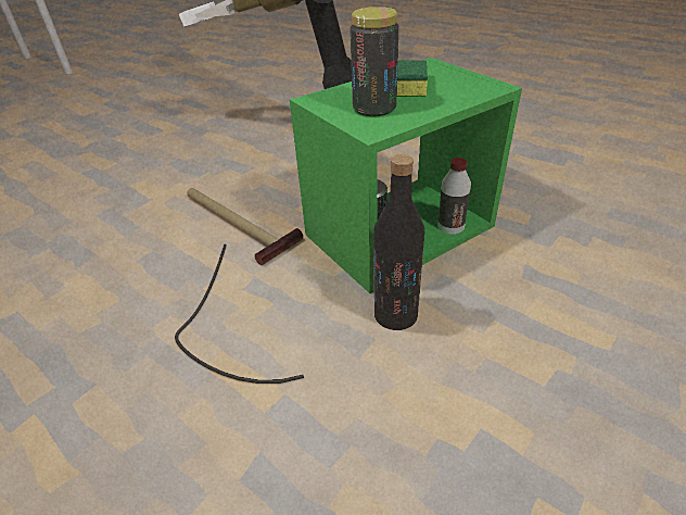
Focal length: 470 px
Comparing the jar at x=375, y=60 and the hammer at x=250, y=229, the smaller distance from the camera belongs to the jar.
Between pixel x=434, y=246 and pixel x=418, y=271, the nearer to the camera turns out to be pixel x=418, y=271.
Looking through the camera, pixel x=122, y=109 is about 1605 mm away.
As the crow flies, the jar at x=375, y=60 to pixel x=418, y=271 is 320 mm.
In terms of distance to the camera, between the bottle at x=454, y=198 and pixel x=509, y=179 the larger belongs to pixel x=509, y=179.
